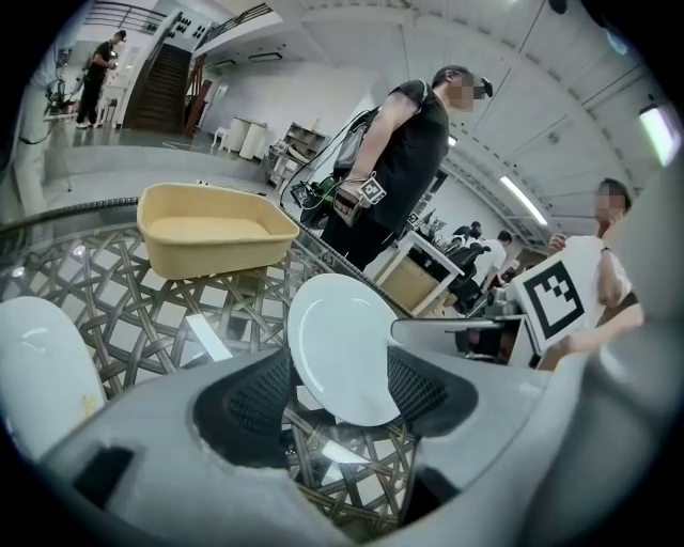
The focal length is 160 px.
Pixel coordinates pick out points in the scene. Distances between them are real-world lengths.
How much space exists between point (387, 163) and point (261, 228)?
0.607 meters

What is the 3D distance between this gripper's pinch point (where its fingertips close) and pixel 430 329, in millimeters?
88

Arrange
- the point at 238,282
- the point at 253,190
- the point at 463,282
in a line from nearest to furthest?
the point at 238,282 < the point at 463,282 < the point at 253,190

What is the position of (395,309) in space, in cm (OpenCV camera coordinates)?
(10.0, 7.4, 28.5)

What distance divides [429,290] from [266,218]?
1.664 metres

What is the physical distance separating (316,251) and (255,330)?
0.193 meters

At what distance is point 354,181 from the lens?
0.518 m

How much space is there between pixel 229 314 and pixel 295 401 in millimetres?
93

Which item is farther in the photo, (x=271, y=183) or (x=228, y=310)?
(x=271, y=183)

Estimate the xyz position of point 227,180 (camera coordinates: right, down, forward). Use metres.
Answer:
(-1.725, -1.348, 1.940)

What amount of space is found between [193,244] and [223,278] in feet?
0.196

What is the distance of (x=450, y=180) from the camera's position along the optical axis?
369.1cm

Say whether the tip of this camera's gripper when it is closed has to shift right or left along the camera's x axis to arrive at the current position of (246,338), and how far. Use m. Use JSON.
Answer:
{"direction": "left", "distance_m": 0.090}

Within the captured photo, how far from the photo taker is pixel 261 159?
8.942 feet

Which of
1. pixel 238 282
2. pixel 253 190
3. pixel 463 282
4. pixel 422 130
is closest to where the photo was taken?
pixel 238 282

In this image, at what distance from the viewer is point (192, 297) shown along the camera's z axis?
0.113m

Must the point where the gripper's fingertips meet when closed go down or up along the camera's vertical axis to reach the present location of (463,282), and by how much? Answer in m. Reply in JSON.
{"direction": "down", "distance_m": 0.102}

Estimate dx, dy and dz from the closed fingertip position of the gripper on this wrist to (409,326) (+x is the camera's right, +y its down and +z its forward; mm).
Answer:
(64, 7, 48)

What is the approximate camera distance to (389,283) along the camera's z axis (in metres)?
1.640

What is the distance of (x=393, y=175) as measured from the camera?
0.601m

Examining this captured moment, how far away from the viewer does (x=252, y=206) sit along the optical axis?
21.5cm

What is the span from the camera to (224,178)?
1920mm

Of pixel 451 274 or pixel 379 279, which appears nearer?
pixel 451 274

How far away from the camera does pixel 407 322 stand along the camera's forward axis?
0.160m

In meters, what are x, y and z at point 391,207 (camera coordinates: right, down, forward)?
(0.223, -0.276, 0.678)

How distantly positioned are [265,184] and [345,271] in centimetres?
322.2
